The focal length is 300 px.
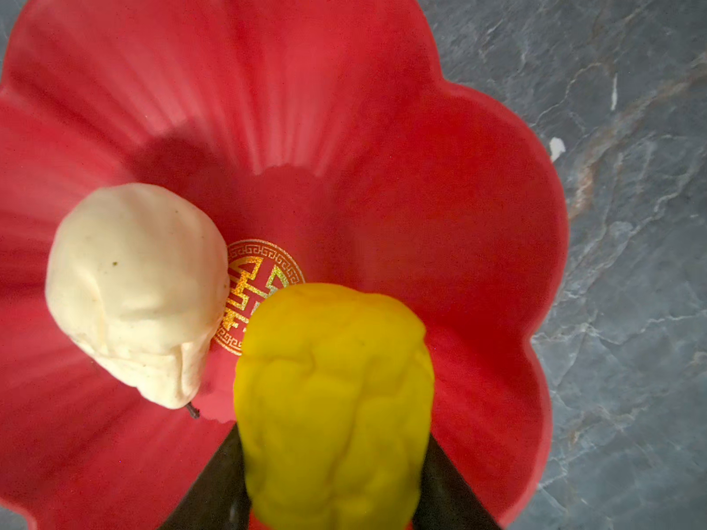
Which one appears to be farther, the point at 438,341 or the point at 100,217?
the point at 438,341

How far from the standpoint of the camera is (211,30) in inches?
4.36

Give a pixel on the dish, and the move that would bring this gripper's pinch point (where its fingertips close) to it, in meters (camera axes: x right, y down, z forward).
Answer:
[341, 115], offset (0.002, -0.112, 0.036)

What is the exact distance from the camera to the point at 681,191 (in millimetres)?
151

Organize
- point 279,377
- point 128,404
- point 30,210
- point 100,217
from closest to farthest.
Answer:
point 279,377 < point 100,217 < point 30,210 < point 128,404

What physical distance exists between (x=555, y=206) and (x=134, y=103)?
17.4cm

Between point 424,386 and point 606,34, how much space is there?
0.579 feet

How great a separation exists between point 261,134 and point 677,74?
194 mm

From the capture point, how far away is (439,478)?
7.0cm

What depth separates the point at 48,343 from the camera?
13.4 centimetres

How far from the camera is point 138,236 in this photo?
0.327 feet

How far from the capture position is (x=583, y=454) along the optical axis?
6.38 inches

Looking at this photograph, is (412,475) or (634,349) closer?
(412,475)

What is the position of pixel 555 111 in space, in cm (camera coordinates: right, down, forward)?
(9.6, -6.9, 14.9)

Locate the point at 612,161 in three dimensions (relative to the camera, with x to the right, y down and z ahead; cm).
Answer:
(12.3, -4.6, 15.1)

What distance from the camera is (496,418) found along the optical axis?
0.388ft

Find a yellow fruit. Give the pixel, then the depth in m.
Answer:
(331, 390), 0.071 m

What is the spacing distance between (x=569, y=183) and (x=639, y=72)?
0.179ft

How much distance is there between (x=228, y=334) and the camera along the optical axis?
158 mm
